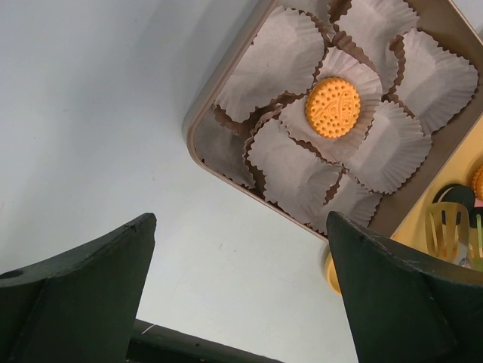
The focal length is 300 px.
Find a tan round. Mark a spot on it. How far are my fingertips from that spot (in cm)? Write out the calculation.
Where the fingertips would meet: pixel (240, 218), depth: about 14.9 cm
Tan round: pixel (333, 107), depth: about 24.2 cm
Forward = object depth - fingertip depth = 24.2 - 14.9 = 9.3 cm
Right of the fingertips: about 7.5 cm
Down from the fingertips: about -8.0 cm
Distance = sqrt(forward^2 + right^2 + down^2) = sqrt(9.3^2 + 7.5^2 + (-8.0)^2) = 14.4 cm
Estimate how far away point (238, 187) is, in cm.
19.6
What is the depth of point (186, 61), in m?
0.217
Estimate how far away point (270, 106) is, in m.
0.221
